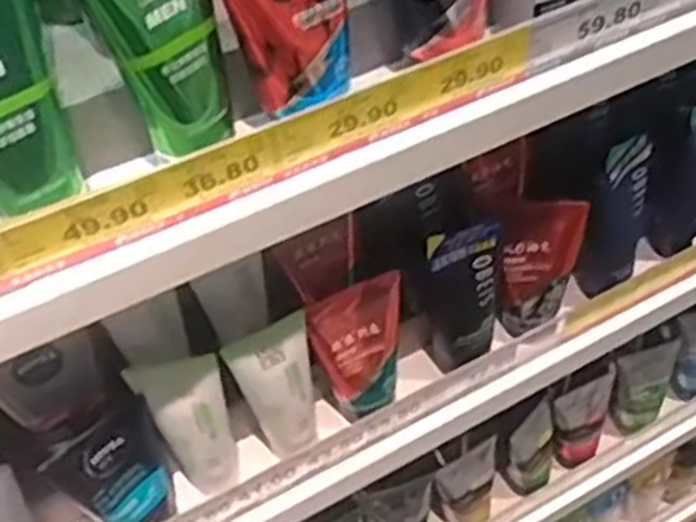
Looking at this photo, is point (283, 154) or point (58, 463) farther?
point (58, 463)

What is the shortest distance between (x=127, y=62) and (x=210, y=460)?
0.327 m

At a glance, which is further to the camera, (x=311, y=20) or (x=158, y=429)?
(x=158, y=429)

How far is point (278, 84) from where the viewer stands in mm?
455

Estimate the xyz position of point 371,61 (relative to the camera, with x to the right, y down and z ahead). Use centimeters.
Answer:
(1.4, -11.6, 52.3)

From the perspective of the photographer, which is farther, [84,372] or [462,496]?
[462,496]

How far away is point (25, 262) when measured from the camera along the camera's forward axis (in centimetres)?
43.3

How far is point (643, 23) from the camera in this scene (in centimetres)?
52.7

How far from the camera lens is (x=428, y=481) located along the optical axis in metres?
0.871

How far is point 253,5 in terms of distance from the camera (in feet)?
1.390

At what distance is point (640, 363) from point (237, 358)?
50.5 centimetres

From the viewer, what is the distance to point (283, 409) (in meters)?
0.648

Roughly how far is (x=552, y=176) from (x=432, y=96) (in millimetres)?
252

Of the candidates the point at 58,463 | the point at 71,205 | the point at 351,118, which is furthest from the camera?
the point at 58,463

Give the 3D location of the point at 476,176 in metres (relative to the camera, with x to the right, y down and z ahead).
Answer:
(0.096, -0.063, 0.668)

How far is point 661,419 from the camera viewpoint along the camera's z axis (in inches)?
40.06

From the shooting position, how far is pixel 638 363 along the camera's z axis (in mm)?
935

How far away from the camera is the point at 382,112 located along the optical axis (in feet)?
1.578

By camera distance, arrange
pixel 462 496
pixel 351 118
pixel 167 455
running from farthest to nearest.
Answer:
pixel 462 496 > pixel 167 455 > pixel 351 118

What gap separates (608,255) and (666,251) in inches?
3.75

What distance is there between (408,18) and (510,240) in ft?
0.832

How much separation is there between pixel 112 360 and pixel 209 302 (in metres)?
0.075

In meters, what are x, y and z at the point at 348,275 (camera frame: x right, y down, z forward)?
(0.001, 0.011, 0.685)
